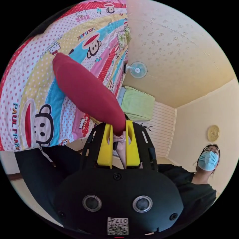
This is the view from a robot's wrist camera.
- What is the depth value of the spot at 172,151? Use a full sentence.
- Along the camera's viewing axis, the spot at 172,151 is 210.5 cm out.
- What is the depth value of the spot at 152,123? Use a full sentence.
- Along the camera's viewing axis, the spot at 152,123 is 237.6 cm out.
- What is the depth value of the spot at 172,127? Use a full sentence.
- Along the camera's viewing axis, the spot at 172,127 is 240.8 cm out.
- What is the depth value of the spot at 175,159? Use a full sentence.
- Along the camera's viewing axis, the spot at 175,159 is 182.6 cm out.
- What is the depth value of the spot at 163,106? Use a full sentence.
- Along the camera's viewing axis, the spot at 163,106 is 243.8 cm out.
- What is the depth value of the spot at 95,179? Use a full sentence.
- Along the camera's viewing axis, the spot at 95,179 is 4.3 cm out.
